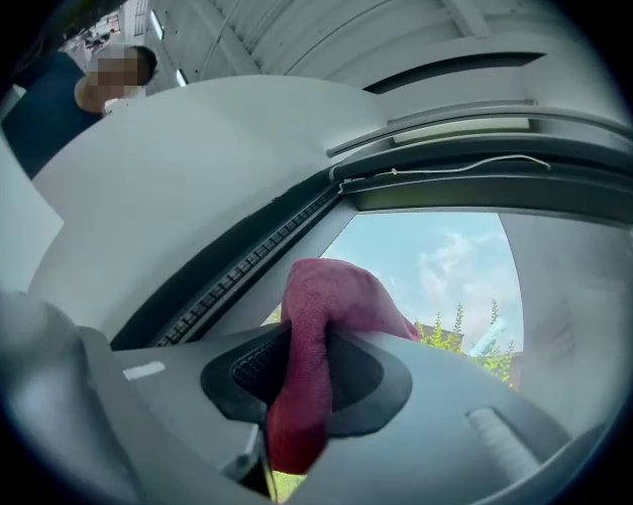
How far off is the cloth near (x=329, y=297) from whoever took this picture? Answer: 9.9 cm
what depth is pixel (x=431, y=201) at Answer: 23.4 cm
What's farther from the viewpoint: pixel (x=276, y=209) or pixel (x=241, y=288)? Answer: Pixel (x=276, y=209)
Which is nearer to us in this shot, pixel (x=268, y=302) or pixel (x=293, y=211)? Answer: Pixel (x=268, y=302)
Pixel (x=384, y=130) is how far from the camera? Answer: 22.5 cm
